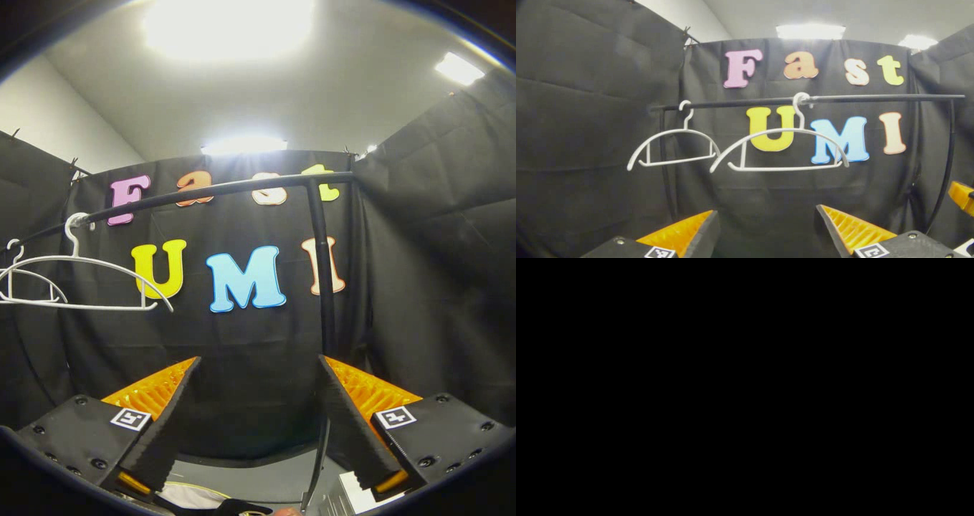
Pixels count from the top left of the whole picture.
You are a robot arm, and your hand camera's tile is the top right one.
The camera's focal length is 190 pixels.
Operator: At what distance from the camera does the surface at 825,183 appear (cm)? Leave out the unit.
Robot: 63.2
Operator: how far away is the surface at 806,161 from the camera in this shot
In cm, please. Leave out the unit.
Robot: 66.7
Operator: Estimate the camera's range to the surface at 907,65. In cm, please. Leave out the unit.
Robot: 58.2
